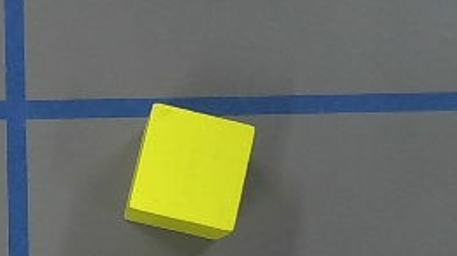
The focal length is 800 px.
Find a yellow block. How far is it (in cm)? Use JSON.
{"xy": [193, 161], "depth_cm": 36.7}
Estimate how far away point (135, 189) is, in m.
0.36
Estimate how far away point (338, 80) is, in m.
0.43
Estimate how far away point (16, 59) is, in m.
0.41
